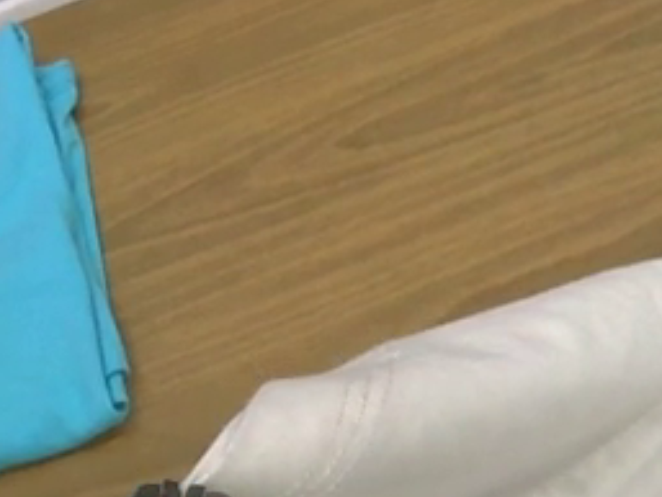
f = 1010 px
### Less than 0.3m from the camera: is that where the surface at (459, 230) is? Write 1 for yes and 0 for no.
0

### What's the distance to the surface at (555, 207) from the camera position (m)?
About 0.402m.

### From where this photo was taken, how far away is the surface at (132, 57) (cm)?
Its depth is about 47.6cm.

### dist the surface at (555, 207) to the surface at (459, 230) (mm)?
Best guess: 37mm.

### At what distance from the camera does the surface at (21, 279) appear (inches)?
The surface at (21, 279) sits about 15.5in away.

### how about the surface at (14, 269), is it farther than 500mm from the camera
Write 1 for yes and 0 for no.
0

